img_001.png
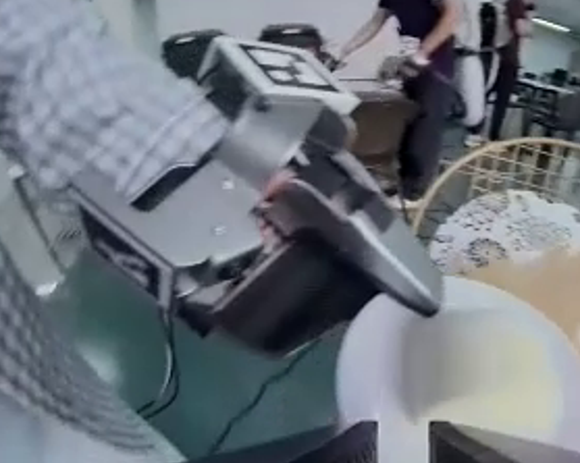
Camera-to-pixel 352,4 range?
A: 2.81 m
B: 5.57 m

A

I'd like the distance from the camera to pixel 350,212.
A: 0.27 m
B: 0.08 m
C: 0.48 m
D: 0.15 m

D

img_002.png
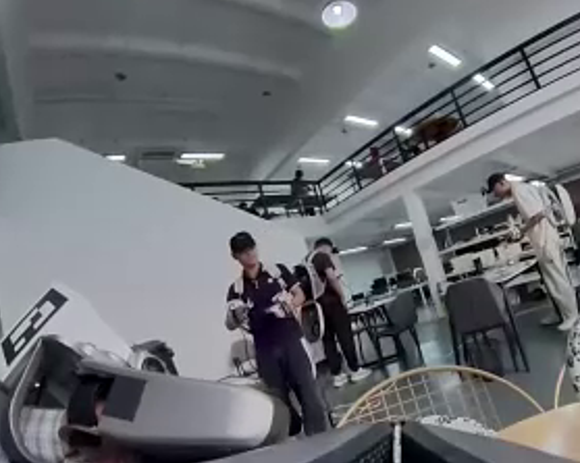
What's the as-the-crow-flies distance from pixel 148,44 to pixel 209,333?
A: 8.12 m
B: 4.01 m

B

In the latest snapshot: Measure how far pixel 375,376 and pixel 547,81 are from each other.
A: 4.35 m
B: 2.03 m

A

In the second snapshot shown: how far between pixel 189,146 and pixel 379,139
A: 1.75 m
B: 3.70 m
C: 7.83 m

B

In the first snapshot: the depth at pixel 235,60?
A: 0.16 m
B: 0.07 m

A

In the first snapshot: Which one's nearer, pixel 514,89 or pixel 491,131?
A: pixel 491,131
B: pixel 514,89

B

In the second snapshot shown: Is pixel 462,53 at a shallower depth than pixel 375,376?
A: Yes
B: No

B

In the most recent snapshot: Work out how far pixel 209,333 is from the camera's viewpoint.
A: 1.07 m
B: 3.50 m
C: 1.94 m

B

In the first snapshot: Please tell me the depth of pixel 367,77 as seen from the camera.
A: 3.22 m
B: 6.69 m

A

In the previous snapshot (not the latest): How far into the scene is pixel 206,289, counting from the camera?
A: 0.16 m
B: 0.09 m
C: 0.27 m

A

